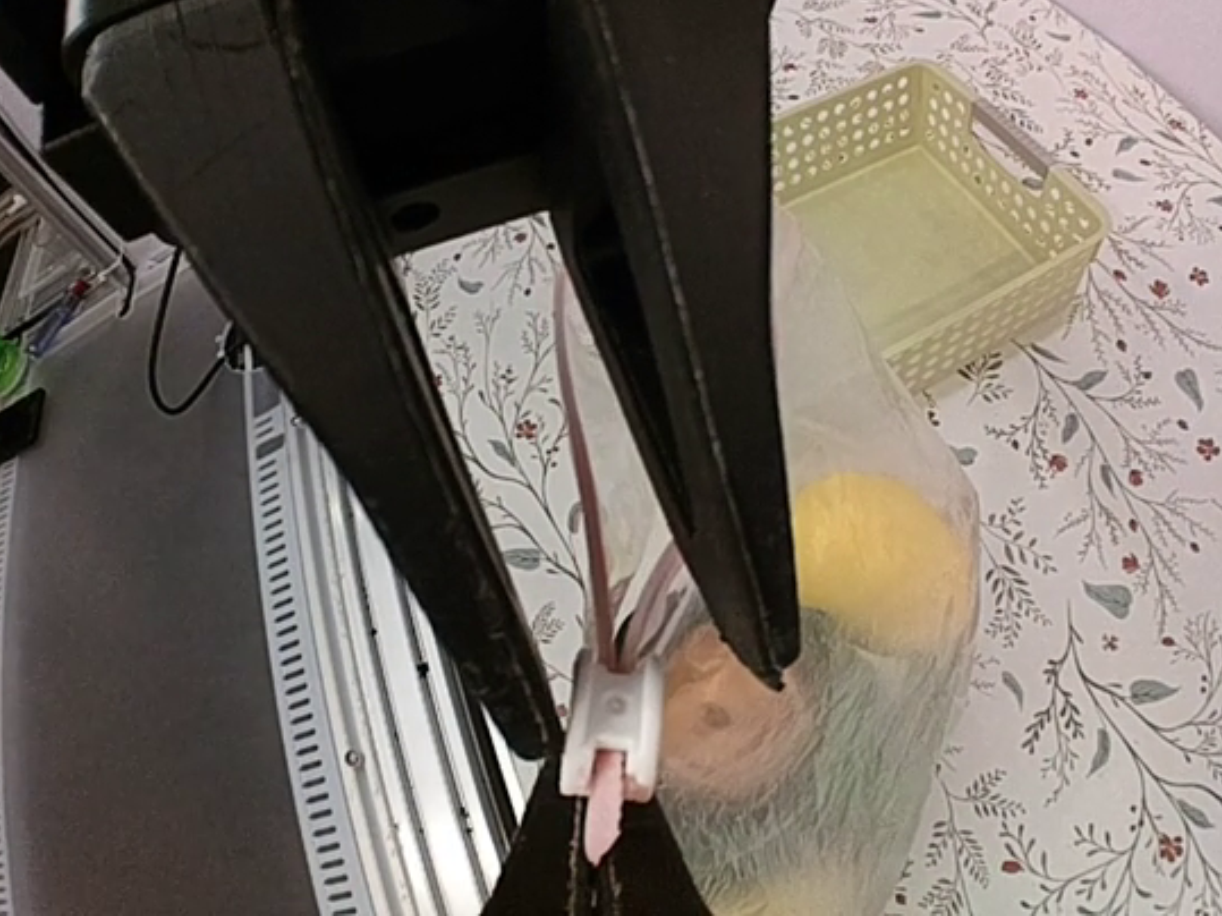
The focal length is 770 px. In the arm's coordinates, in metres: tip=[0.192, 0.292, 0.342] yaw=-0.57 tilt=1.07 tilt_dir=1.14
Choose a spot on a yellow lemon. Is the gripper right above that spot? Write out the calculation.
Yellow lemon: pixel (883, 563)
Spot straight below the gripper: (592, 762)
Error right in the picture ≈ 0.060 m
Error up in the picture ≈ 0.068 m
Picture right, in the arm's axes = (cos(yaw), sin(yaw)) = (cos(-0.57), sin(-0.57)) = (0.842, -0.540)
Picture up, in the arm's axes = (-sin(yaw), cos(yaw)) = (0.540, 0.842)
Move = error right · picture right + error up · picture up = 0.060 · (0.842, -0.540) + 0.068 · (0.540, 0.842) = (0.087, 0.025) m
New position = tip + move = (0.192, 0.292) + (0.087, 0.025) = (0.279, 0.317) m
Distance to move = √(0.087² + 0.025²) = 0.091 m
Lined up (within 0.02 m)? 0.091 ≥ 0.02, so no
